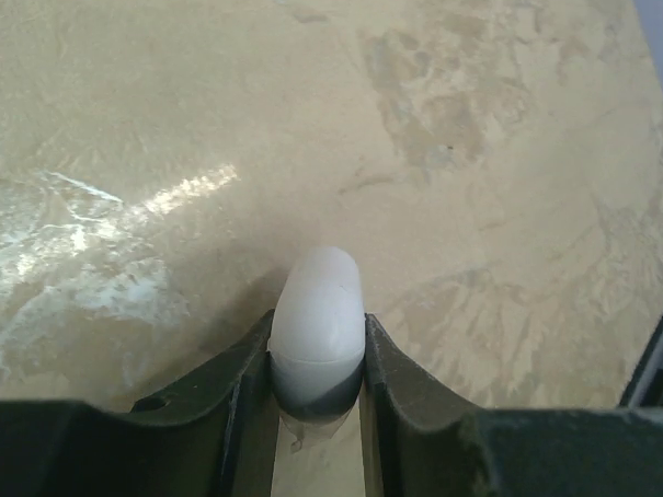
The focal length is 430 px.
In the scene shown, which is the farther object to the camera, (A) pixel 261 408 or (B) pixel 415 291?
(B) pixel 415 291

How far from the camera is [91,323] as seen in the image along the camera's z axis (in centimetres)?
13.4

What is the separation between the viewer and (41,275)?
0.128m

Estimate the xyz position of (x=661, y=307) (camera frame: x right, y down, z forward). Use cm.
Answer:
(29.5, 5.2, 36.9)

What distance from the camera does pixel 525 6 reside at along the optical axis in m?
0.300

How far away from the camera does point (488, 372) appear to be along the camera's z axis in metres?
0.231

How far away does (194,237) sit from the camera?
0.506ft

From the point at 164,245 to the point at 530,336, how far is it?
0.709ft

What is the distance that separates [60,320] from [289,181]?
0.094 metres

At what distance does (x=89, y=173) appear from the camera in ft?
0.455

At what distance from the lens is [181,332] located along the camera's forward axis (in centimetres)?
14.8

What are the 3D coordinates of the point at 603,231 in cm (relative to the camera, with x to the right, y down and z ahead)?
(21.2, -1.3, 32.4)

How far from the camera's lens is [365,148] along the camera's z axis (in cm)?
20.2

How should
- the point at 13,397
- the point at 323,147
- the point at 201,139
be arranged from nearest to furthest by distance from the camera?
the point at 13,397
the point at 201,139
the point at 323,147

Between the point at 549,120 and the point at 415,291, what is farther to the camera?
the point at 549,120

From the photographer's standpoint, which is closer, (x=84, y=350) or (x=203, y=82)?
(x=84, y=350)

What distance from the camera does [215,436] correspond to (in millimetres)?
61

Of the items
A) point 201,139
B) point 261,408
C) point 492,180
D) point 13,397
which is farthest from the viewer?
point 492,180

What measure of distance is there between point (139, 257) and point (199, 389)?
7.9cm

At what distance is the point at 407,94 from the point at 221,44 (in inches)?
3.87

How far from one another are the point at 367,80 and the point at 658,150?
1.191ft

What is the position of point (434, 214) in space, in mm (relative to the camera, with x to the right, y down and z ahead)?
(54, -18, 222)
